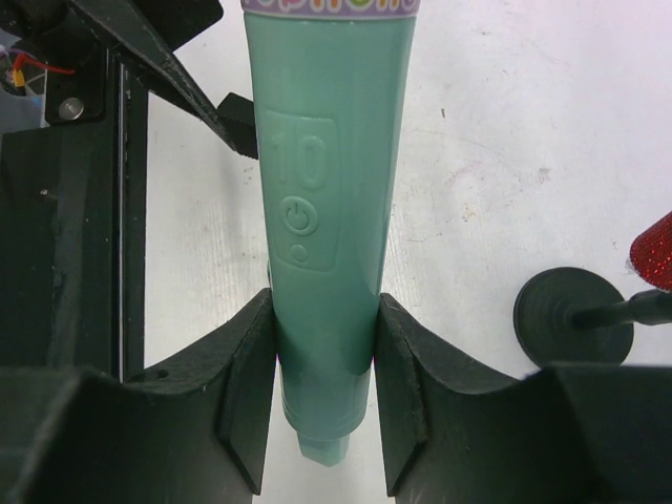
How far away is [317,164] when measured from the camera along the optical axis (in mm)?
88

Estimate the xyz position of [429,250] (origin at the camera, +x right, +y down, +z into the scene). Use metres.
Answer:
(0.100, 0.000, 0.430)

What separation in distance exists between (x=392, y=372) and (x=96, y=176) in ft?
1.58

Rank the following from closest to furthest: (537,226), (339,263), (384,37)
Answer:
(384,37) < (339,263) < (537,226)

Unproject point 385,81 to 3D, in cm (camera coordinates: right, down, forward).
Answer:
(1.0, -3.3, 8.2)

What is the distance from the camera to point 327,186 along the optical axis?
0.09 meters

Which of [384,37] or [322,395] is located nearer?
[384,37]

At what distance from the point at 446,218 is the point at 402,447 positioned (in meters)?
0.38

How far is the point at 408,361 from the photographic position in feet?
0.28

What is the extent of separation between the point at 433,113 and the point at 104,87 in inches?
15.49

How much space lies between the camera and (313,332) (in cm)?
11.7

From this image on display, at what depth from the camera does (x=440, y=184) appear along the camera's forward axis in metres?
0.45

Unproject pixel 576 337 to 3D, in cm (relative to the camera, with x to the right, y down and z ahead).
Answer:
(22.8, 8.2, 38.4)

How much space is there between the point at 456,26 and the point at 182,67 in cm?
43.6

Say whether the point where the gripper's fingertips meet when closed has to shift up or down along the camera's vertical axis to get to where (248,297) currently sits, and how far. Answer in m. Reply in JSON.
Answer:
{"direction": "down", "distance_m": 0.030}

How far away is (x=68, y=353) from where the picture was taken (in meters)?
0.42

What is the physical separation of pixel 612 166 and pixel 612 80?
0.11m

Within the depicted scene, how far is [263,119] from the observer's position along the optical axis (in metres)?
0.09

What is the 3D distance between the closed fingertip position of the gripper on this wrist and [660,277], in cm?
20.5

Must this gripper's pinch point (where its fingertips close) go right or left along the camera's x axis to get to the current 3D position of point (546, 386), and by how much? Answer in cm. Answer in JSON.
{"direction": "right", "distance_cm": 2.2}

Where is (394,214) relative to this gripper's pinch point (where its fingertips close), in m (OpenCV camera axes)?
(0.067, -0.057, 0.293)

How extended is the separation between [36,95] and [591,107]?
662 millimetres

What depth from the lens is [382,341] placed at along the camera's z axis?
4.57 inches

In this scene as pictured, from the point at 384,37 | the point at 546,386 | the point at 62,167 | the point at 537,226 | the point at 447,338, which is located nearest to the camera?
the point at 546,386

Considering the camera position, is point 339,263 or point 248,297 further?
point 248,297

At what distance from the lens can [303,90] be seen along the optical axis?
8.0cm
